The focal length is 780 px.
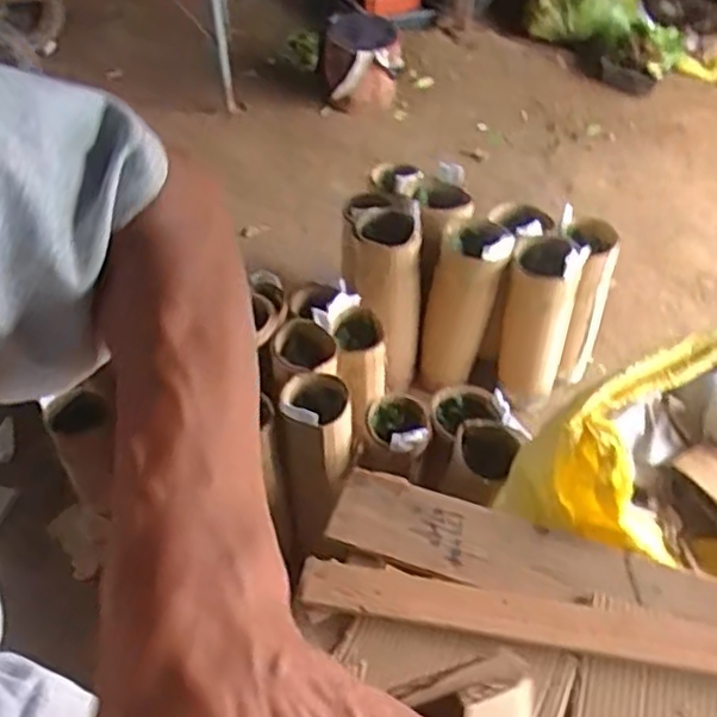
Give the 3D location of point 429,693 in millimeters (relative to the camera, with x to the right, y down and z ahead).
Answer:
(28, 133, 309)

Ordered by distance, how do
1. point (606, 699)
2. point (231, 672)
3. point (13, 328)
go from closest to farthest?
point (231, 672) < point (13, 328) < point (606, 699)

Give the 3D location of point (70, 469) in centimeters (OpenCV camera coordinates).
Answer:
(-59.8, 23.1, 161.7)

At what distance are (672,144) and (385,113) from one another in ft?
3.160

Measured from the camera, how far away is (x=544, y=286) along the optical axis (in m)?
1.503

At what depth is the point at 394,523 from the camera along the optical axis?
84.0 cm

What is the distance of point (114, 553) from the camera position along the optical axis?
0.843ft

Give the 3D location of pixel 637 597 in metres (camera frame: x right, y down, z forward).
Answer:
(0.283, 0.242, 0.784)

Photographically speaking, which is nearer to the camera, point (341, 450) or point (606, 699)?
point (606, 699)

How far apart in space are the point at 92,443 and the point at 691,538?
3.871 feet

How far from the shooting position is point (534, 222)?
156.1cm

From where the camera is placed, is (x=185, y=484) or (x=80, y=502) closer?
(x=185, y=484)

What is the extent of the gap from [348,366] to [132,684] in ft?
4.207

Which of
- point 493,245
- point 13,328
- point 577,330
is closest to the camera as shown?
point 13,328

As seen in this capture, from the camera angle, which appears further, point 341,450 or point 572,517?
point 341,450

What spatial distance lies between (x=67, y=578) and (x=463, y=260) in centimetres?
101.6

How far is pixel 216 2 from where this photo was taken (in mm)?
2540

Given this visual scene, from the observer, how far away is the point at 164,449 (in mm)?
279

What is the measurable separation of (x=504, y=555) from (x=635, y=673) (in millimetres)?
164

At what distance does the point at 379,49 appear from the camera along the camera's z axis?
255.7 cm

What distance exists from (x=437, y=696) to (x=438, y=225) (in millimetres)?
1391

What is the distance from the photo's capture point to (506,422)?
1368 mm

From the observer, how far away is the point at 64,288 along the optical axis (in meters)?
0.327
